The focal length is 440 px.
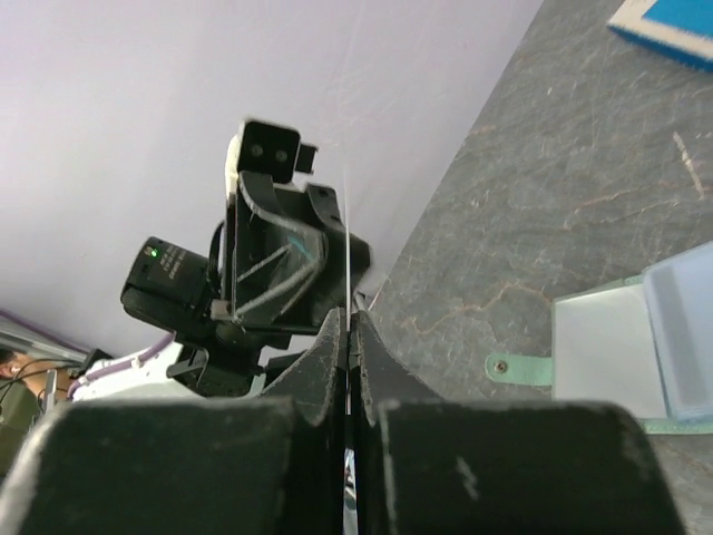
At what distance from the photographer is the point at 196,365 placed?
367 mm

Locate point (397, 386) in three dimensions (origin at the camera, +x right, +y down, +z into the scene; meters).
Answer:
(0.008, 0.022, 0.084)

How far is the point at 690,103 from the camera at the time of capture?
315 millimetres

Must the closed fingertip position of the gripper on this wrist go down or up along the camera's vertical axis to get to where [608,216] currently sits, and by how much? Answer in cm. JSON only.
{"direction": "up", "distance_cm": 5.9}

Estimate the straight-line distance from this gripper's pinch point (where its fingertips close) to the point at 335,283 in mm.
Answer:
88

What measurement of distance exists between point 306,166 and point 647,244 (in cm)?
24.8

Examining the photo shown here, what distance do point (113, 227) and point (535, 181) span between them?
23.61 inches

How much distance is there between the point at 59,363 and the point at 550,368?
0.728 metres

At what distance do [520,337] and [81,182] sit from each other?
0.634 metres

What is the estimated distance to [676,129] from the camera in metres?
0.315

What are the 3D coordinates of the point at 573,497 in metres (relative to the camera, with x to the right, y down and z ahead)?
(0.015, 0.016, 0.030)

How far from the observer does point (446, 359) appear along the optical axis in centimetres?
45.9

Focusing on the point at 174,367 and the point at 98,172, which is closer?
the point at 174,367

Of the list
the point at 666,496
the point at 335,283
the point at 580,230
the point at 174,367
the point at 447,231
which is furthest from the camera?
the point at 447,231

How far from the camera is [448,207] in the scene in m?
0.599

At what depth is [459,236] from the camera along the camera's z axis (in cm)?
53.7

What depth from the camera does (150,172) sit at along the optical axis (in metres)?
0.649

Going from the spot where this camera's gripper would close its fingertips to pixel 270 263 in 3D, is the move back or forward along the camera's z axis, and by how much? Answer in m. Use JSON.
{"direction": "forward", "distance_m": 0.078}

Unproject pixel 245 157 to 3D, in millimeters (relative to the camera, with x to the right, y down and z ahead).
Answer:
(-76, -77, 303)

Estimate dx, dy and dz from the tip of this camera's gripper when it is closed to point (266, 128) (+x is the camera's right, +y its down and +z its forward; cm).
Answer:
(-6.0, -11.6, 15.7)

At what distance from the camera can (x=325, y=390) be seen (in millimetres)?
81

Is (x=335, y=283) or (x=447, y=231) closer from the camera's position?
(x=335, y=283)

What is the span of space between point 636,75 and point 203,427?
0.465 metres

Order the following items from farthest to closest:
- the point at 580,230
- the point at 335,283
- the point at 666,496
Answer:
the point at 580,230 > the point at 335,283 > the point at 666,496

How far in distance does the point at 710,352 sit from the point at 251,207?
10.20 inches

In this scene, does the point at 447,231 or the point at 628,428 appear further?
the point at 447,231

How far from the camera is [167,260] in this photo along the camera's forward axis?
12.42 inches
